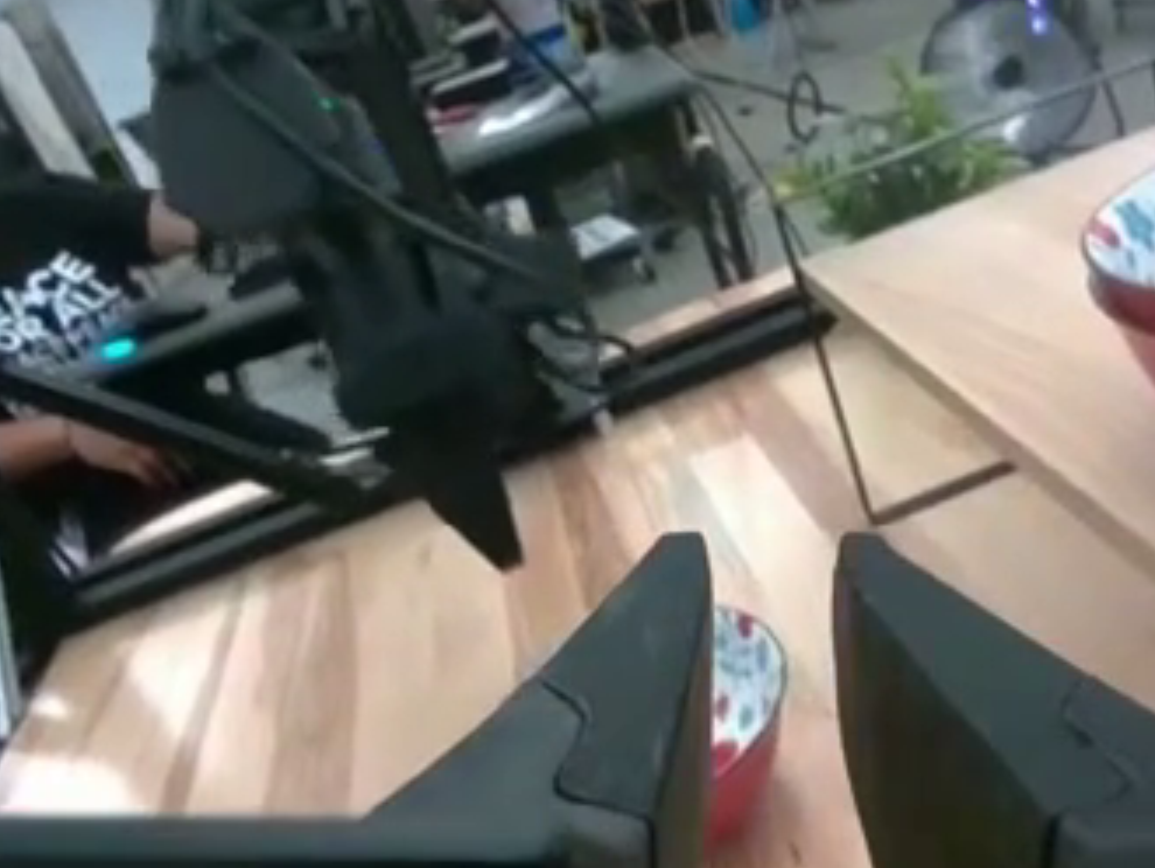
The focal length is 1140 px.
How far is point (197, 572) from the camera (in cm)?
80.3
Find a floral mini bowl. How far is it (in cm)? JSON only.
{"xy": [743, 645], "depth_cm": 45.0}
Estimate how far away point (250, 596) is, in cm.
75.8
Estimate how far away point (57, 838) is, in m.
0.036
